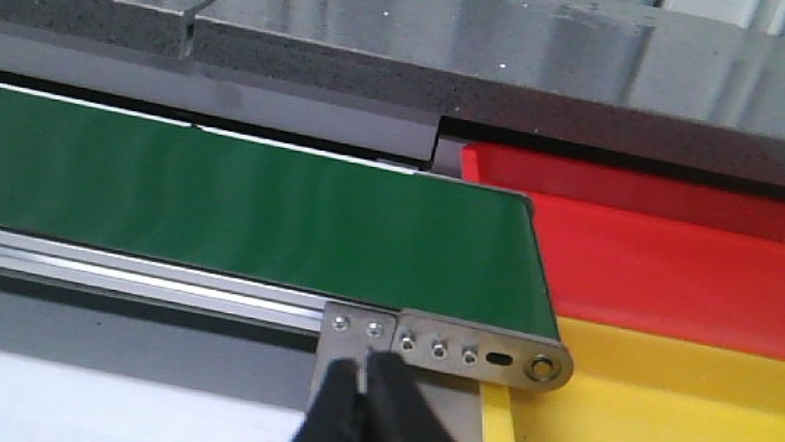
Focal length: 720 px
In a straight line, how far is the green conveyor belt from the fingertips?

The gap is 0.328 m.

